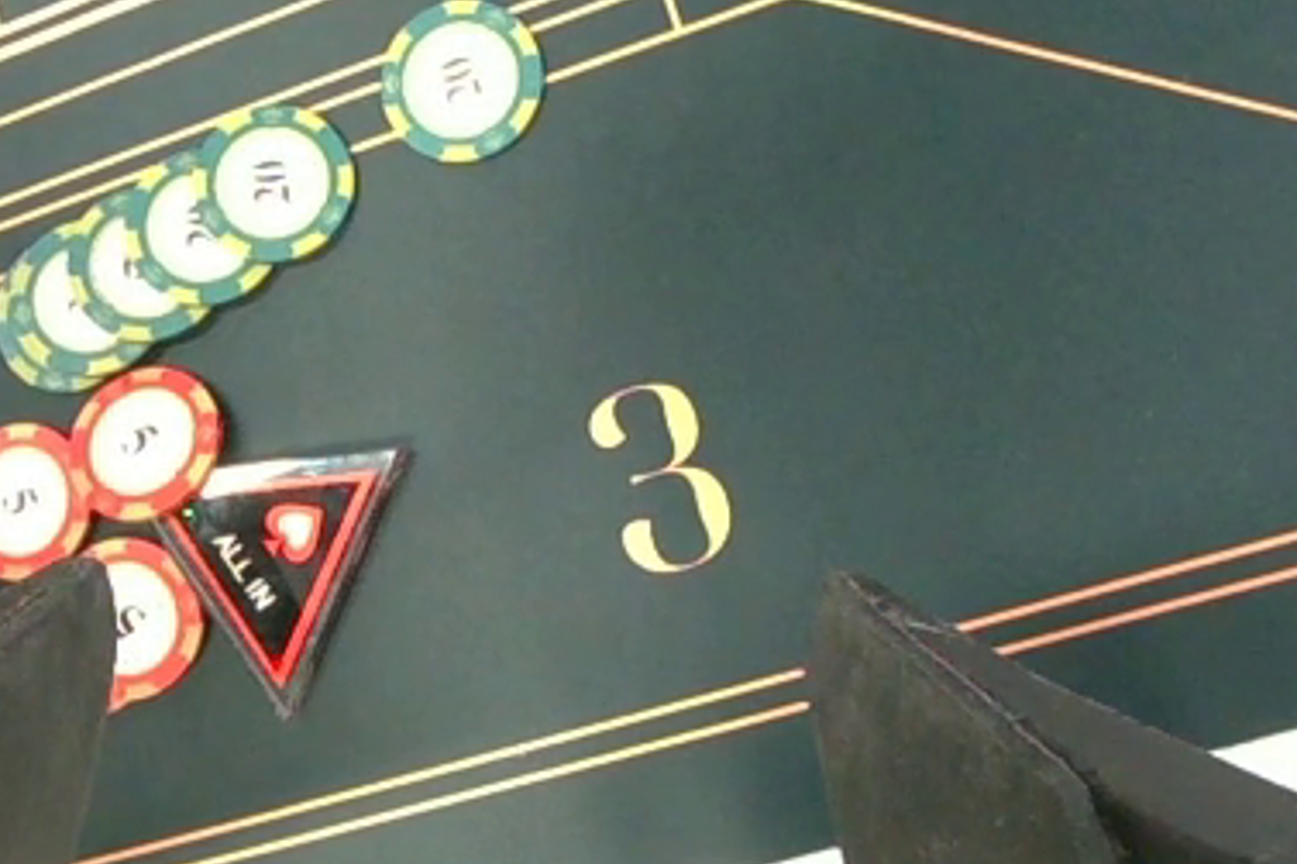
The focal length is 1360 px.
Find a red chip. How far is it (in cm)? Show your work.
Position in the image: (153, 428)
Edges: (80, 474), (218, 410)
Apparent span = √((218 − 80)² + (474 − 410)²) = 152 px
True span ≈ 3.8 cm
Distance = focal length × true span ÷ apparent span = 1360 × 3.8 ÷ 152 = 34.0 cm
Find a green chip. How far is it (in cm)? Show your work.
Position in the image: (466, 67)
Edges: (383, 80), (545, 80)
Apparent span = 545 − 383 = 162 px
True span ≈ 4.0 cm
Distance = focal length × true span ÷ apparent span = 1360 × 4.0 ÷ 162 = 33.6 cm
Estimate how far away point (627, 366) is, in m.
0.320
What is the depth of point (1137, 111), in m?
0.300
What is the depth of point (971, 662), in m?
0.113
